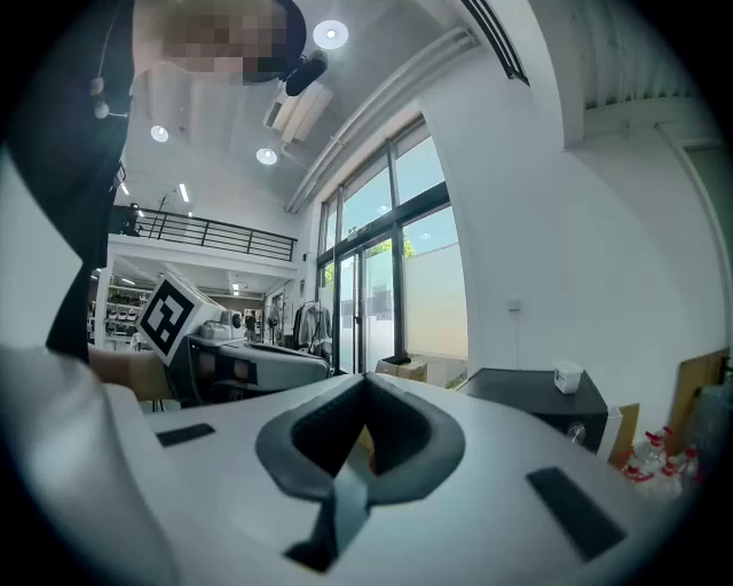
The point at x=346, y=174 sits 366.4 cm from the camera.
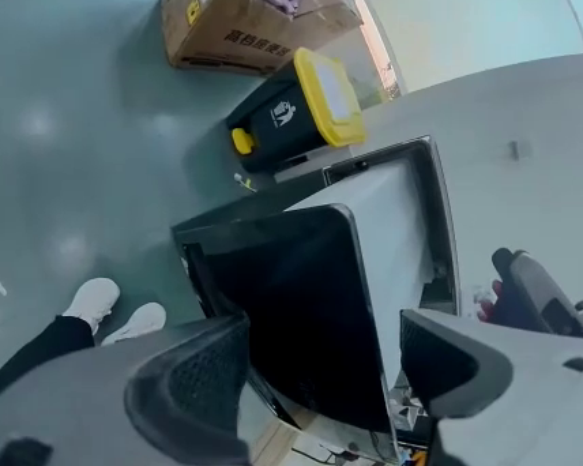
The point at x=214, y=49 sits 69.7 cm from the camera.
